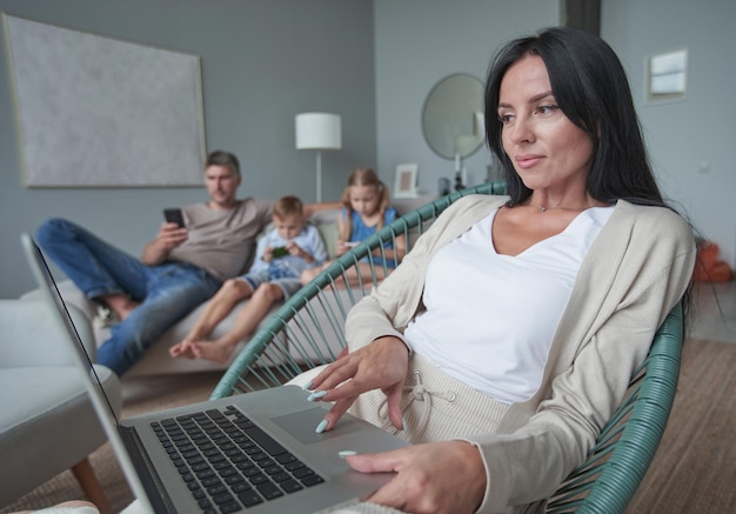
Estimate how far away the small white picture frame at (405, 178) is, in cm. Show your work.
Opposite edges: (405, 163), (405, 198)
Real size ≈ 33.6 cm
Size in pixels = 198 - 163 = 35 px
Focal length ≈ 530 px
Distance from the camera = focal length × real size / size in pixels = 530 × 33.6 / 35 = 508.8 cm
